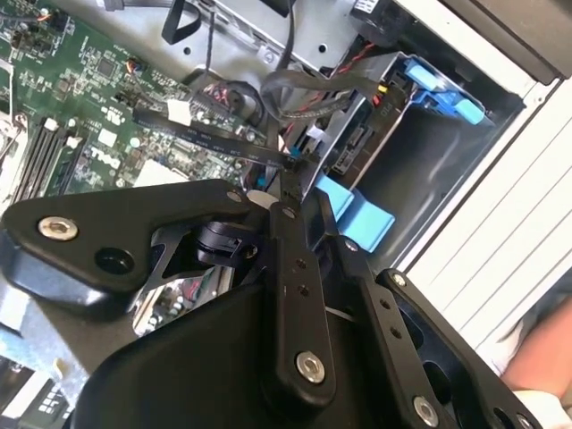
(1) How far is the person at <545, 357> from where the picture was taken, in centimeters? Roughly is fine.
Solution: It's roughly 55cm from the lens.
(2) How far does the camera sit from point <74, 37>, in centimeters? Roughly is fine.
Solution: Point <74, 37> sits about 28cm away.
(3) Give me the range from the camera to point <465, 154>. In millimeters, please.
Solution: 207mm or so.
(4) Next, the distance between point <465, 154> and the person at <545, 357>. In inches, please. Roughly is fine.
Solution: Straight line: 21in.
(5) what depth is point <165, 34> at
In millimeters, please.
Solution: 227mm or so.
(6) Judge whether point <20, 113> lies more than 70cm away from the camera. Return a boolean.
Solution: false
